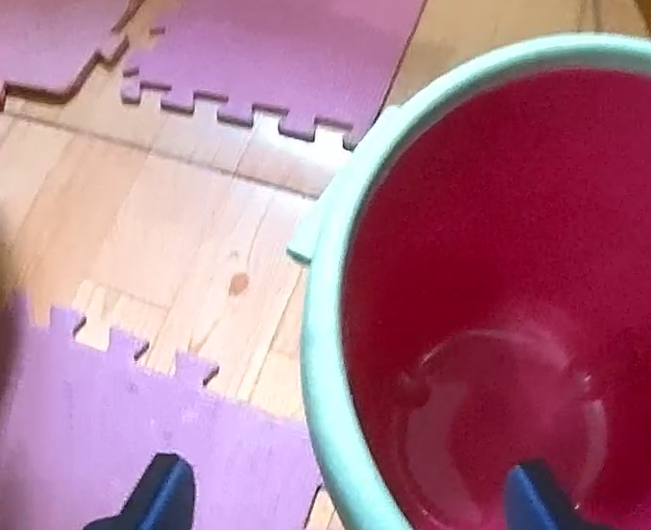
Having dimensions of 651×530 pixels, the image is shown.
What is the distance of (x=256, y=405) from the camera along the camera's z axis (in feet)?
1.354

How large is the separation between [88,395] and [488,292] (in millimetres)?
303

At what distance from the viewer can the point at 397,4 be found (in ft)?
1.825

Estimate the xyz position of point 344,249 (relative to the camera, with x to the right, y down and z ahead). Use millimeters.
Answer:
(6, -5, 181)

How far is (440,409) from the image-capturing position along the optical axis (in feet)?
1.272

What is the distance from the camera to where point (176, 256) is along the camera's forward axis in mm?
460

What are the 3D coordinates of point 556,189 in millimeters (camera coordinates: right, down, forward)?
(117, -40, 280)

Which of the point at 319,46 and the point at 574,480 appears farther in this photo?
the point at 319,46

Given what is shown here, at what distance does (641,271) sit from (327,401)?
0.761ft

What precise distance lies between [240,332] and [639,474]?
30.1 centimetres

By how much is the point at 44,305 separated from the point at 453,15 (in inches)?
18.68

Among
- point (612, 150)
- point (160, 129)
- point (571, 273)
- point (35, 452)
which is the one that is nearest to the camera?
point (612, 150)

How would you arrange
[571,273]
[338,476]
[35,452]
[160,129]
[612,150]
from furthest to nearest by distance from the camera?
[160,129]
[35,452]
[571,273]
[612,150]
[338,476]

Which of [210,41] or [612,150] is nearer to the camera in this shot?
[612,150]

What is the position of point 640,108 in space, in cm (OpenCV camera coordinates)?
(13.7, -7.2, 22.6)

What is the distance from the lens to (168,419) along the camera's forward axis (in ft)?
1.340

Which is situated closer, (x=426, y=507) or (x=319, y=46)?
(x=426, y=507)

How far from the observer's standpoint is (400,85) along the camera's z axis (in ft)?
1.695

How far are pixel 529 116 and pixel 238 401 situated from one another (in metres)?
0.284

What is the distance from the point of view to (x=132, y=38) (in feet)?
1.813

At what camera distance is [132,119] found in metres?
0.512

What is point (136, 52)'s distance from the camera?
1.771 feet

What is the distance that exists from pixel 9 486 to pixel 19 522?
0.098 ft
